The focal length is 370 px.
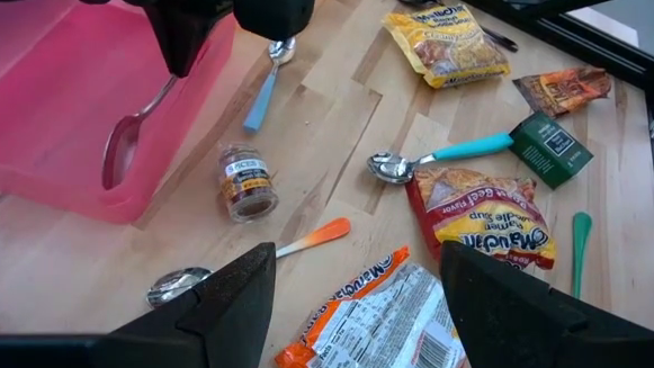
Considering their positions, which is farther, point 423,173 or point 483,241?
point 423,173

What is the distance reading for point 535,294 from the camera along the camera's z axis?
7.0 centimetres

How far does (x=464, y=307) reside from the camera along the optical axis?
0.295 feet

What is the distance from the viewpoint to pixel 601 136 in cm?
48.8

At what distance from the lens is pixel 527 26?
1.879 feet

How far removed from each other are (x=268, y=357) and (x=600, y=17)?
0.797 metres

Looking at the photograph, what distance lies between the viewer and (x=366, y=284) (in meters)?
0.272

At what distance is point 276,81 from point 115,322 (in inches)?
10.77

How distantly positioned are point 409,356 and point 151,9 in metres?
0.314

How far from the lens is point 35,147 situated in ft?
0.991

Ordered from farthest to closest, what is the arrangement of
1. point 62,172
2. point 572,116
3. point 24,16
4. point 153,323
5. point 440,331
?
point 572,116
point 24,16
point 62,172
point 440,331
point 153,323

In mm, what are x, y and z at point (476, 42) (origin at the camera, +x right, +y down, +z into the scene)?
(189, -179, 462)

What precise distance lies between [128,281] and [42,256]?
6.4 cm

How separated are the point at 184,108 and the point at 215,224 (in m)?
0.116

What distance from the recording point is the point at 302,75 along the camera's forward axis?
0.416 meters

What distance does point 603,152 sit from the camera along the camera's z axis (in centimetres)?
47.1

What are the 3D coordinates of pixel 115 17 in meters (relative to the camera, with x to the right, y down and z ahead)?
(-0.229, -0.180, 0.394)

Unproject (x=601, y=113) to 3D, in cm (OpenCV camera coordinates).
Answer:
(39.0, -10.0, 51.5)

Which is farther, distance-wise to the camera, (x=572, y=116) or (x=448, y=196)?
(x=572, y=116)

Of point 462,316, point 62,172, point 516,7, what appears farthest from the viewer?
point 516,7

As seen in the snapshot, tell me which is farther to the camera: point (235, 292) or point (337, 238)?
point (337, 238)

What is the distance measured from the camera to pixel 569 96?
1.614 ft

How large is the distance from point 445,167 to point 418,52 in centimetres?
15.4
